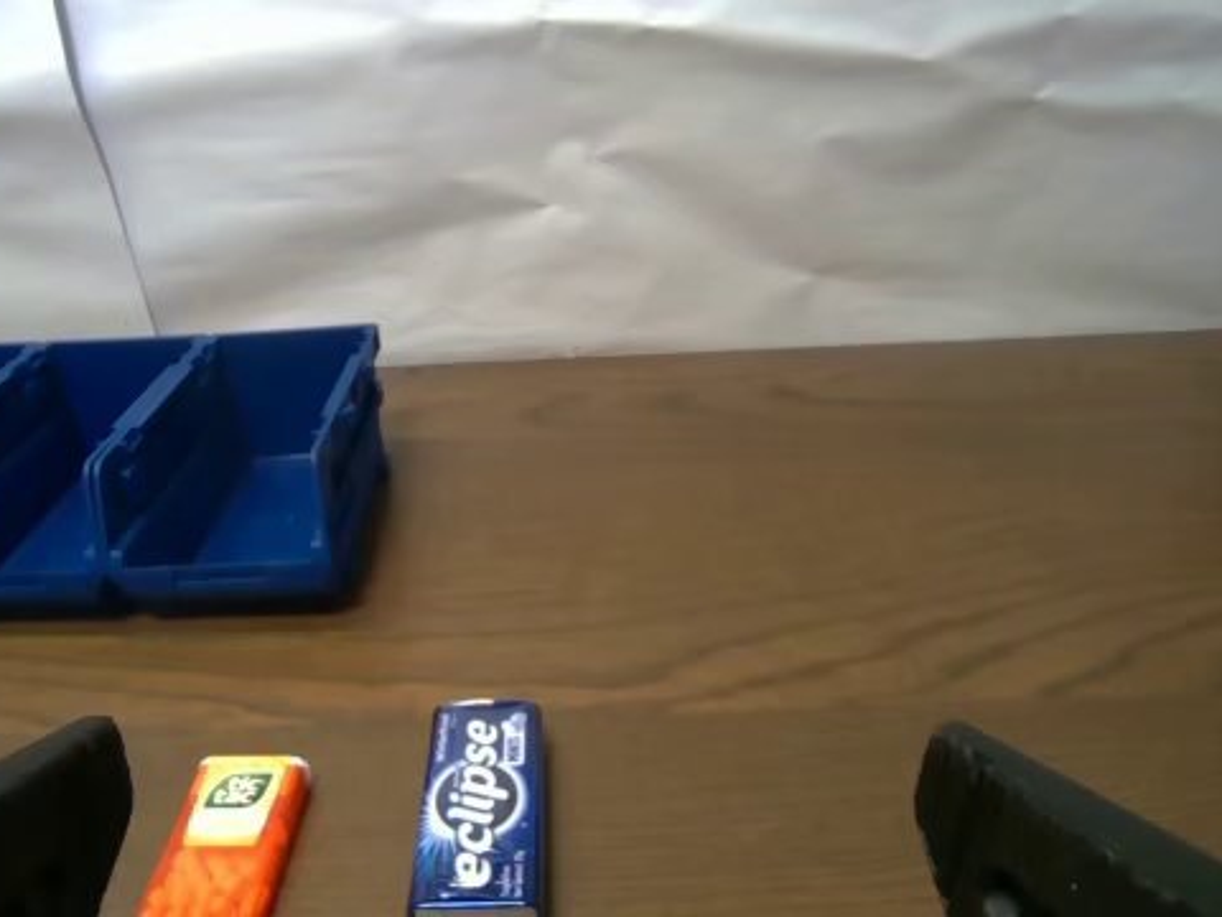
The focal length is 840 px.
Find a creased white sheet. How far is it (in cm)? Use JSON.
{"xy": [520, 177], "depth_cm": 53.5}
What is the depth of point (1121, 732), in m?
0.300
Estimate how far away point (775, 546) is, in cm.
40.6
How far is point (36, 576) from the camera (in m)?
0.364
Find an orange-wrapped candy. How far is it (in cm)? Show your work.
Pixel: (225, 854)
Edge pixels: (180, 823), (286, 859)
Apparent span = √((286 - 180)² + (859 - 823)²) = 112 px
Real span ≈ 3.7 cm
Depth = focal length × real span / apparent span = 840 × 3.7 / 112 = 27.8 cm
